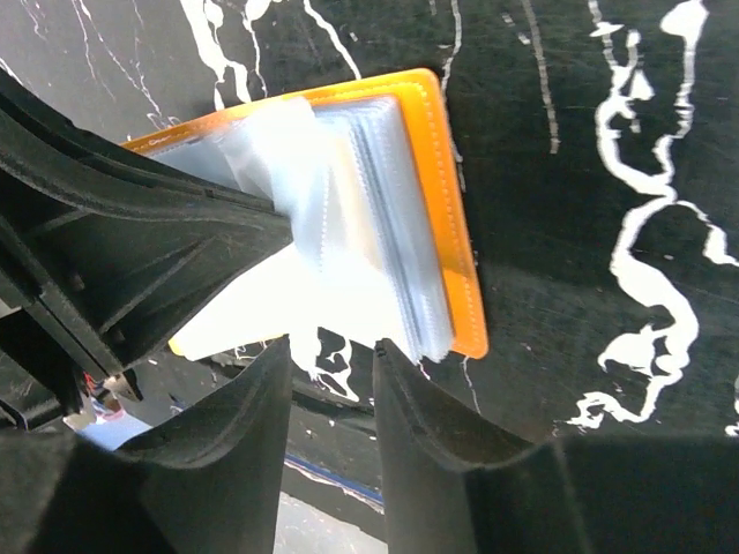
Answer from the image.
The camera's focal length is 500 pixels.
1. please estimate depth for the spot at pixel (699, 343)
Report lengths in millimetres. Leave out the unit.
152
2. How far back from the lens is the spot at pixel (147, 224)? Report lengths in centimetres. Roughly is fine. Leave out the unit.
14
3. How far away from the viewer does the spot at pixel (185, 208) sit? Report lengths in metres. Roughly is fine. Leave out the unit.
0.15
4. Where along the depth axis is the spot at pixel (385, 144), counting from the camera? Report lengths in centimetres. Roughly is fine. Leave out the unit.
15
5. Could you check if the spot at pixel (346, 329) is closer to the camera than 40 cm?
Yes.
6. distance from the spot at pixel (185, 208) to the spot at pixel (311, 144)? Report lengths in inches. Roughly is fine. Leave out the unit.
2
